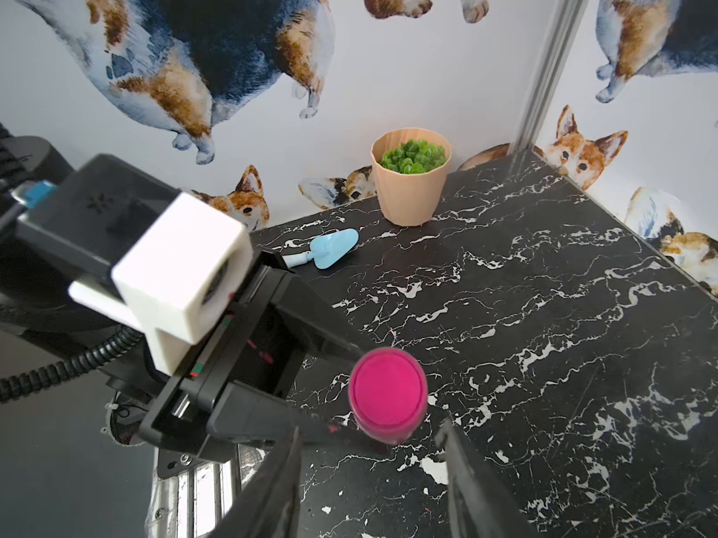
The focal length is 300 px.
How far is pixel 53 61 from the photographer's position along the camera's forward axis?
0.404 m

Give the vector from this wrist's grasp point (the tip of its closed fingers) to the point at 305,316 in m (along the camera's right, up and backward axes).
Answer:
(-0.033, 0.029, -0.063)

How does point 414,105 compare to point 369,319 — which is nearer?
point 369,319

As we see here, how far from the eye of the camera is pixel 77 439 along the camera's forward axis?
1.303 ft

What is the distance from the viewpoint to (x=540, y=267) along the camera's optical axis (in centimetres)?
47.9

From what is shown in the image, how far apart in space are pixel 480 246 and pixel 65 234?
524 mm

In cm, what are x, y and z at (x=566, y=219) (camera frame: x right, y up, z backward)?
(38.2, 8.5, -53.5)

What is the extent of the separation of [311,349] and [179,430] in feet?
0.239

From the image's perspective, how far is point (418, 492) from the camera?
32.7 centimetres

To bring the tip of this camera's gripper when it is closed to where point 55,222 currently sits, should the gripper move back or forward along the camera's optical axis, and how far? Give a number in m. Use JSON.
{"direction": "back", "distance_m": 0.017}

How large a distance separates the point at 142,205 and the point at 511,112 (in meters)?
0.742

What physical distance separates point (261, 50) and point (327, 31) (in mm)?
101

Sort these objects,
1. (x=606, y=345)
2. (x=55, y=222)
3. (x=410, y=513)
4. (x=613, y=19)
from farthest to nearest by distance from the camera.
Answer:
1. (x=613, y=19)
2. (x=606, y=345)
3. (x=410, y=513)
4. (x=55, y=222)

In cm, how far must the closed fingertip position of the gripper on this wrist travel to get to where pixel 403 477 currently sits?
29.8

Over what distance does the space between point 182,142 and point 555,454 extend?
664mm

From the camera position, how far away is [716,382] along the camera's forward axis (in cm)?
35.5

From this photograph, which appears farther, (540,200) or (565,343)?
(540,200)

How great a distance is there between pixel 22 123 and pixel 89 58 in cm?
13.2

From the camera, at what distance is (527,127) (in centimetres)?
65.7

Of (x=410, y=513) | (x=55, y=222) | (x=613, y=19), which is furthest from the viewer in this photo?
(x=613, y=19)

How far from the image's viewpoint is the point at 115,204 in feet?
0.273

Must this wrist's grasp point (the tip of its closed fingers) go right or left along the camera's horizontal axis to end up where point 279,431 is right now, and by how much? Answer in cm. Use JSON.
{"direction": "left", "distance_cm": 3.9}

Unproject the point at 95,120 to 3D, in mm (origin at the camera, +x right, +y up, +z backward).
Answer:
(-378, 199, -456)

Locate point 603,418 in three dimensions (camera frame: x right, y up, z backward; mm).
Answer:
(294, -167, -345)

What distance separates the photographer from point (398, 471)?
340mm

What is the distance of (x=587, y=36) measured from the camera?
0.513 m

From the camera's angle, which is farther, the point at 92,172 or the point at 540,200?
the point at 540,200
